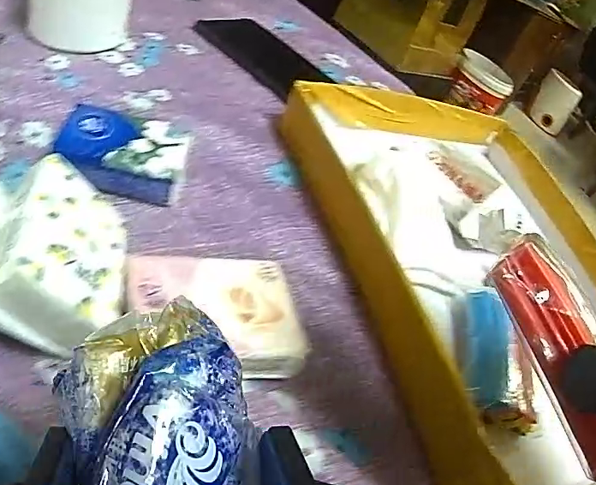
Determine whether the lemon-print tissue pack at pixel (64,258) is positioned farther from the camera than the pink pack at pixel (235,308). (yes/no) No.
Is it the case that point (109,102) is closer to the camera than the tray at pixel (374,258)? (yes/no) No.
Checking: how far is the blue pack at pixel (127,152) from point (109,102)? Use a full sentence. The segment joining the blue pack at pixel (127,152) and point (109,102) has a length of 81 millimetres.
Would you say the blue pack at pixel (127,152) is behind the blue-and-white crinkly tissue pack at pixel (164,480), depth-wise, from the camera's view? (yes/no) Yes.
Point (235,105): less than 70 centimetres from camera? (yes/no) Yes.
